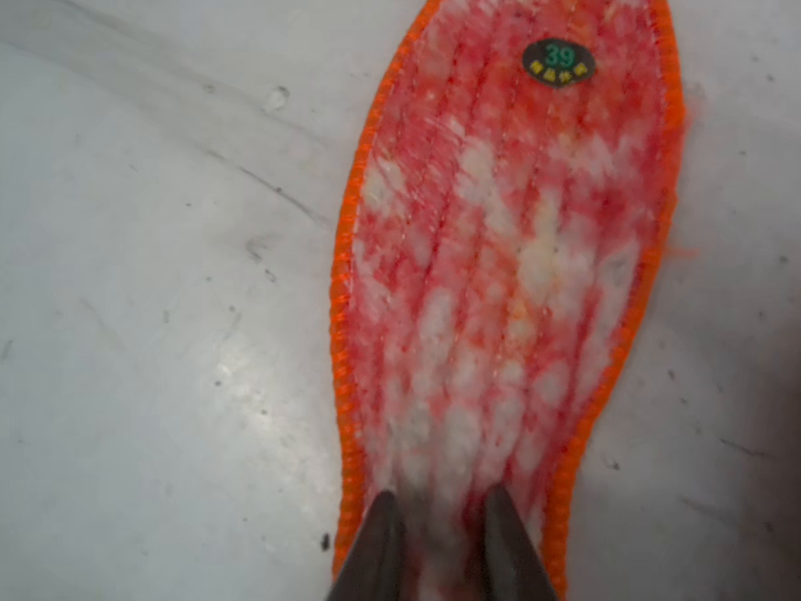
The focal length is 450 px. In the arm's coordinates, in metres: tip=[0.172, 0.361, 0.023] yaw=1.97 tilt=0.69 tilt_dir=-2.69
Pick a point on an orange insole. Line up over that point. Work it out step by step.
Orange insole: pixel (510, 241)
Where the gripper would land: (444, 515)
Error right in the picture ≈ 0.015 m
Error up in the picture ≈ 0.054 m
Picture right, in the arm's axes = (cos(yaw), sin(yaw)) = (cos(1.97), sin(1.97)) = (-0.389, 0.921)
Picture up, in the arm's axes = (-sin(yaw), cos(yaw)) = (-0.921, -0.389)
Move = error right · picture right + error up · picture up = 0.015 · (-0.389, 0.921) + 0.054 · (-0.921, -0.389) = (-0.056, -0.007) m
Target = tip + move = (0.172, 0.361) + (-0.056, -0.007) = (0.116, 0.354) m
Distance to move = √((-0.056)² + (-0.007)²) = 0.056 m
Lined up already (within 0.02 m)? 0.056 ≥ 0.02, so no
